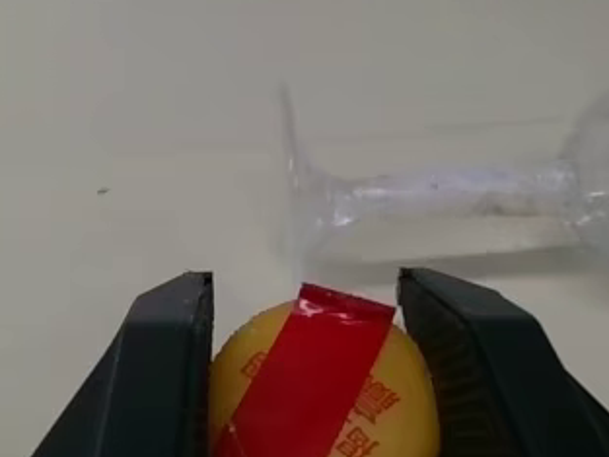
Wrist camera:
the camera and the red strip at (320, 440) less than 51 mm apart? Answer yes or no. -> No.
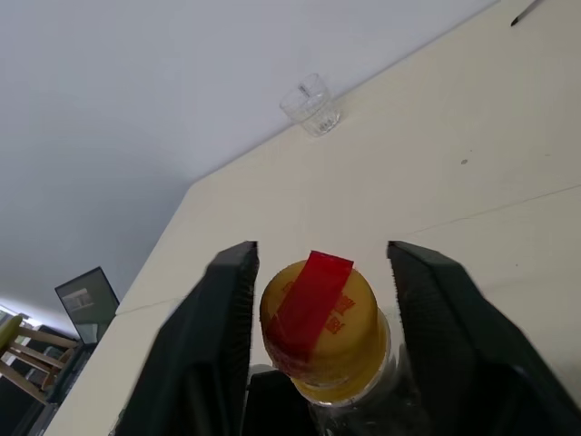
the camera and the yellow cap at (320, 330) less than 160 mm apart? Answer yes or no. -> Yes.
